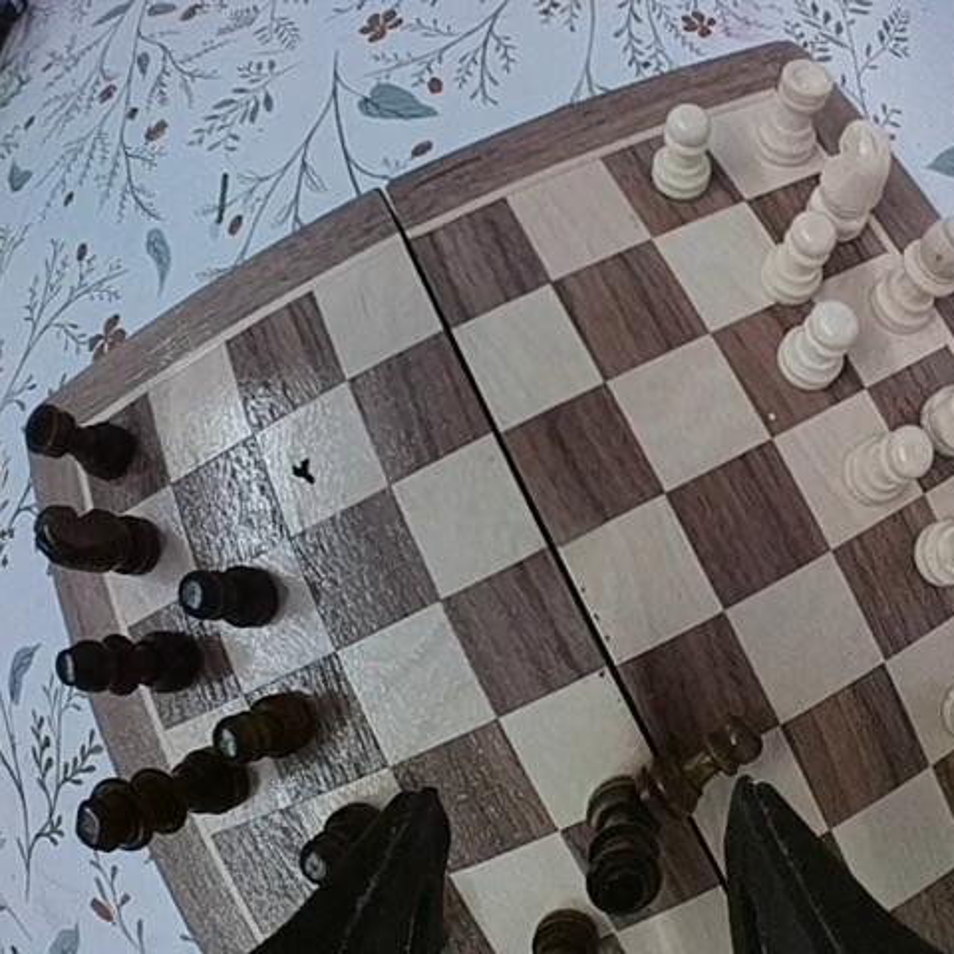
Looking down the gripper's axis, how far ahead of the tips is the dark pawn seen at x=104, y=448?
Looks like 8 cm.
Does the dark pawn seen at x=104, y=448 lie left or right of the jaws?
Pretty sure it's left.
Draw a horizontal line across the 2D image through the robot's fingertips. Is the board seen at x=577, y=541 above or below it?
In the 2D image, the board seen at x=577, y=541 is above the robot's fingertips.
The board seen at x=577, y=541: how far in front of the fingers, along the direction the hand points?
Roughly 7 cm.
